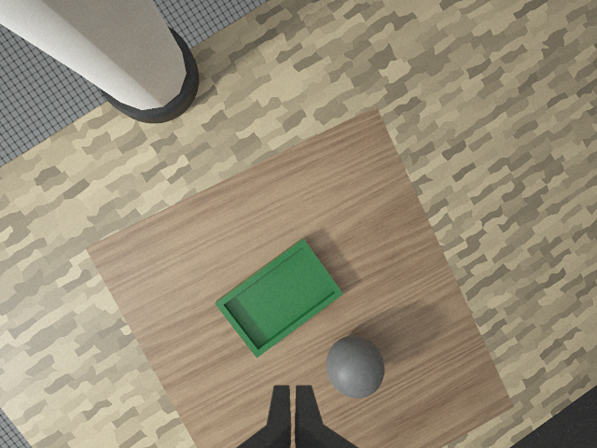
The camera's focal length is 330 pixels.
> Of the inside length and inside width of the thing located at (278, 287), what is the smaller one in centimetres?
about 5.8 cm
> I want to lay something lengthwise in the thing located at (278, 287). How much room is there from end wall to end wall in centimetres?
about 9.6 cm
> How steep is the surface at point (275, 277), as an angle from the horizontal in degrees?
about 0°
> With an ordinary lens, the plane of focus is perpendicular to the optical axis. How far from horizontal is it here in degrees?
about 6°
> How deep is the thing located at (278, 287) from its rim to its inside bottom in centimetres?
about 0.8 cm
